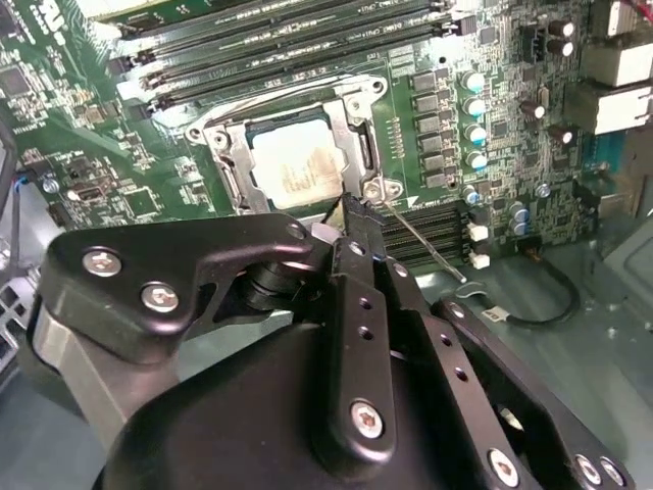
By how much does the camera's distance to the thin locking lever located at (x=423, y=240) exceed its distance to pixel (x=271, y=261)? Report lengths in mm. A rough figure will do. If it isn't there, say unknown. Answer: Around 134 mm
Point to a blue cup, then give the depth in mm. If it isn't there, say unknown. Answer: unknown
